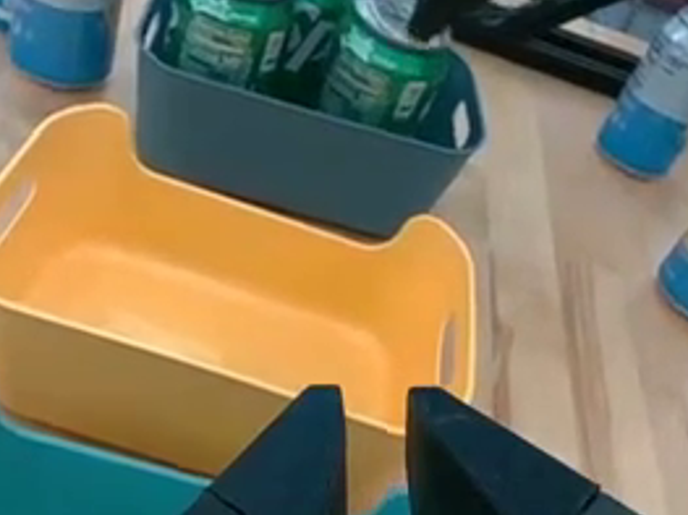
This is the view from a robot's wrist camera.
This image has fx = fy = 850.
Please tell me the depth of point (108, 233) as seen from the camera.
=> approx. 0.430 m
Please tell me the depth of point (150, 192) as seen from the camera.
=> approx. 0.422 m
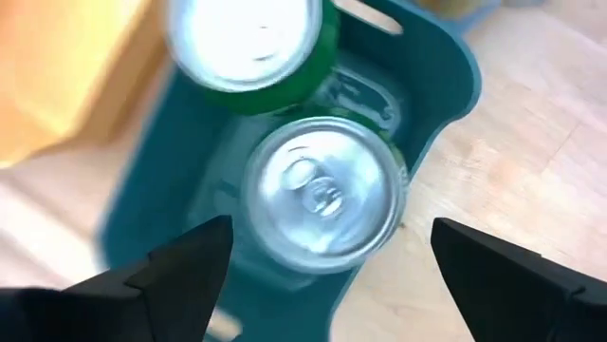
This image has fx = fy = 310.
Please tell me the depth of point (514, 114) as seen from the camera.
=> approx. 0.217 m
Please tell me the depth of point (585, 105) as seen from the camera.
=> approx. 0.212 m
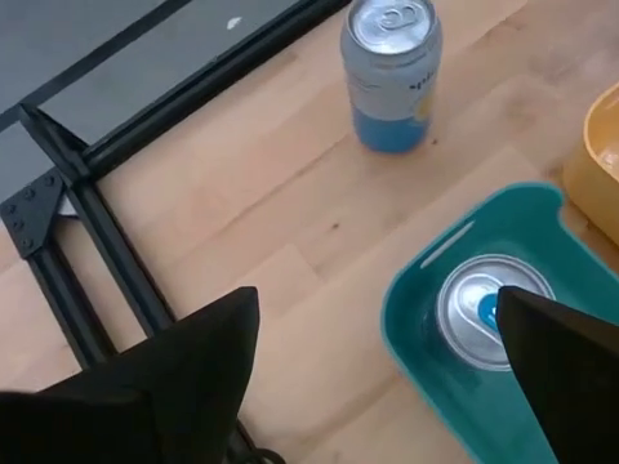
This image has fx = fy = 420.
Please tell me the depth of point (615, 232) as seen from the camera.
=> approx. 0.279 m
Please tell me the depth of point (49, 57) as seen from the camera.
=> approx. 1.581 m
